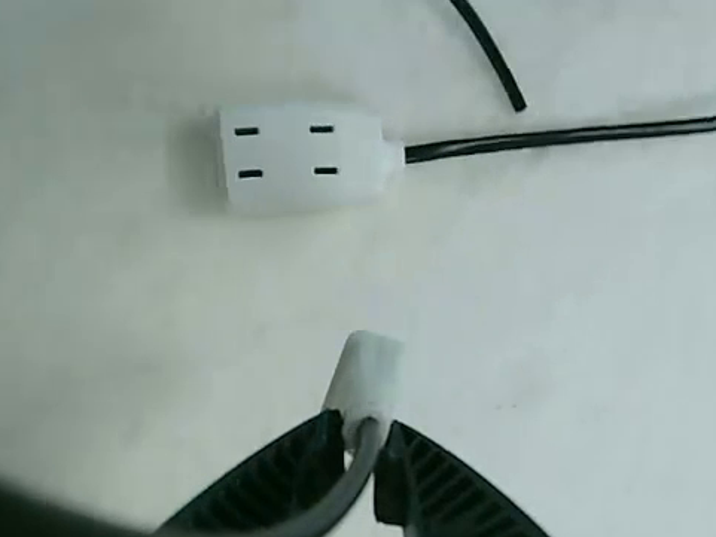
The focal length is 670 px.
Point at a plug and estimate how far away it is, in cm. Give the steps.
Position in the image: (292, 156)
Edge pixels: (220, 162), (402, 149)
Size in pixels = sqrt((402 - 220)**2 + (162 - 149)**2) = 182 px
Real size ~ 5.9 cm
Distance from the camera = focal length * real size / size in pixels = 670 * 5.9 / 182 = 21.7 cm
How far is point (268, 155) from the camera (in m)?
0.213
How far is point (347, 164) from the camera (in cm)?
21.9
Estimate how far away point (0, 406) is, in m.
0.211
